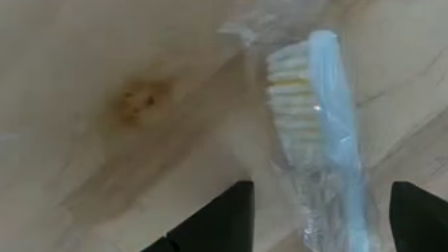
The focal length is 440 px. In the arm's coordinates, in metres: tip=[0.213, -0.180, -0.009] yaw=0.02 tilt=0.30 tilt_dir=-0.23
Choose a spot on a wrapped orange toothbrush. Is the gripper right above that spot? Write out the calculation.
Wrapped orange toothbrush: pixel (319, 158)
Going straight down, the gripper lands at: (319, 196)
Gap right in the picture: about -0.002 m
Gap up in the picture: about 0.013 m
Picture right, in the arm's axes = (cos(yaw), sin(yaw)) = (cos(0.02), sin(0.02)) = (1.000, 0.020)
Picture up, in the arm's axes = (-sin(yaw), cos(yaw)) = (-0.020, 1.000)
Move = gap right * picture right + gap up * picture up = -0.002 * (1.000, 0.020) + 0.013 * (-0.020, 1.000) = (-0.002, 0.013) m
Target = tip + move = (0.213, -0.180) + (-0.002, 0.013) = (0.211, -0.167) m
Distance to move = sqrt((-0.002)^2 + 0.013^2) = 0.013 m
Lined up (within 0.02 m)? 0.013 < 0.02, so yes
